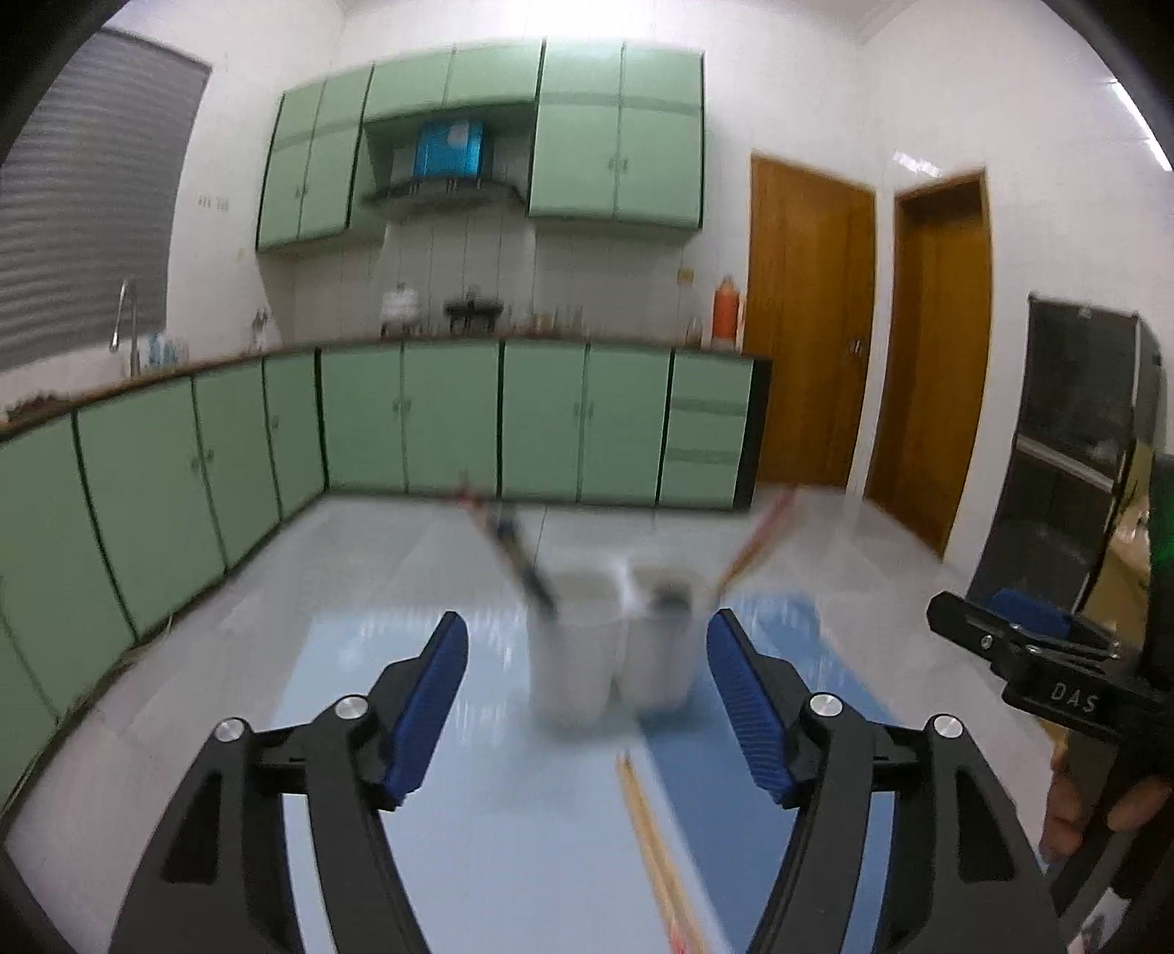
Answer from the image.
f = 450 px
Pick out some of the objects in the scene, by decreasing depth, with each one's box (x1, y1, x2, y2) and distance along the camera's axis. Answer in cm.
- brown wooden door: [743, 156, 875, 487]; 222.0 cm
- green kitchen cabinet: [580, 346, 669, 504]; 191.1 cm
- green kitchen cabinet: [501, 342, 586, 500]; 190.8 cm
- green kitchen cabinet: [403, 342, 500, 495]; 190.7 cm
- green kitchen cabinet: [321, 347, 405, 491]; 189.2 cm
- brown wooden door: [868, 176, 991, 554]; 188.8 cm
- green kitchen cabinet: [264, 354, 324, 517]; 163.0 cm
- green kitchen cabinet: [616, 106, 703, 228]; 162.7 cm
- green kitchen cabinet: [529, 103, 619, 218]; 161.9 cm
- green kitchen cabinet: [194, 362, 280, 567]; 124.6 cm

